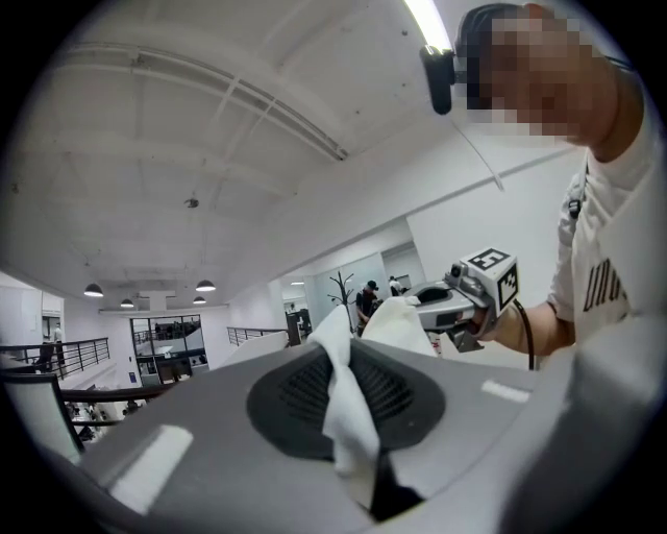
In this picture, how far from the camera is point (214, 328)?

It's about 215.3 in away.

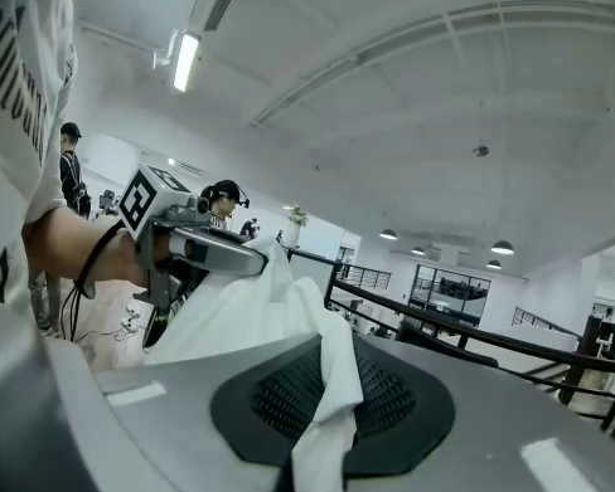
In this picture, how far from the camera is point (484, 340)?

It's about 35.5 in away.

